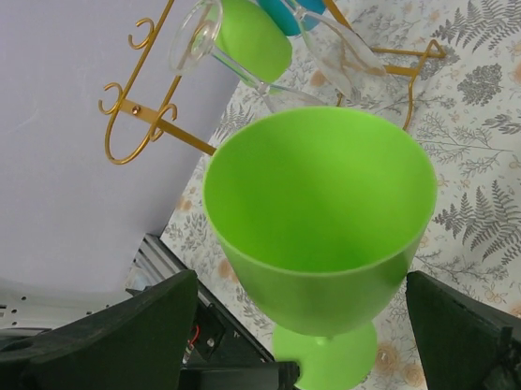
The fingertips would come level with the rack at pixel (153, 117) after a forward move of 7.7 inches.
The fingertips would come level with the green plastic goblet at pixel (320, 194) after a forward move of 2.0 inches.
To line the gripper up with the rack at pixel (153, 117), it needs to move 5.2 inches to the left.
